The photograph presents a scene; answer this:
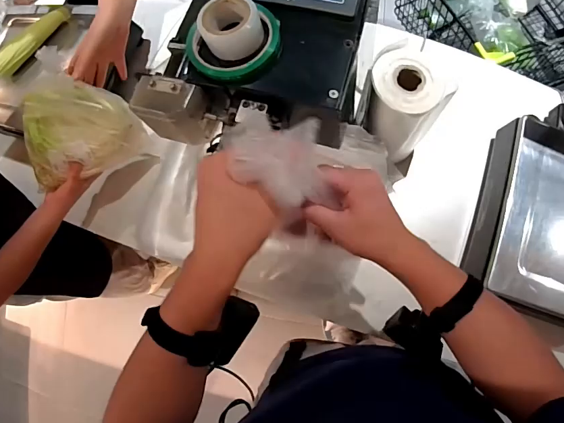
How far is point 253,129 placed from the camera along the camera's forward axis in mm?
329

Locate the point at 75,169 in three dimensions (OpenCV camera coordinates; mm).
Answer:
(-350, -76, 647)

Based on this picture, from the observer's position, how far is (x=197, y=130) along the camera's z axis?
424 millimetres

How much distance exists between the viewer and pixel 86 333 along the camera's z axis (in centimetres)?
158.4

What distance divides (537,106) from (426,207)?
33.6 cm

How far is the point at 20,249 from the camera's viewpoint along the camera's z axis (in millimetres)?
640

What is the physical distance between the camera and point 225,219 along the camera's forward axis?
1.085 ft

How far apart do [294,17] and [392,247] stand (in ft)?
0.83

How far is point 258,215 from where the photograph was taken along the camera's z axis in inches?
13.06

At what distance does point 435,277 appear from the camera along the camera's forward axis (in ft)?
1.28

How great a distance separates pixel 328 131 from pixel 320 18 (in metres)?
0.13

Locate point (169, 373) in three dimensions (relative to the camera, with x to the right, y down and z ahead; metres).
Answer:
(-0.100, 0.143, 0.341)

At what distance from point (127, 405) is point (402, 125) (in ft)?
1.58

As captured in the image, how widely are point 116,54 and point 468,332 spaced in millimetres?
648

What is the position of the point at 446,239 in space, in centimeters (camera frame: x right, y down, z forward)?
(30.6, 4.9, 73.3)

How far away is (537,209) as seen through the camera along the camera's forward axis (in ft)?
1.87

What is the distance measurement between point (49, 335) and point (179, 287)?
5.320 feet

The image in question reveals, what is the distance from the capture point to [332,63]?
15.26 inches
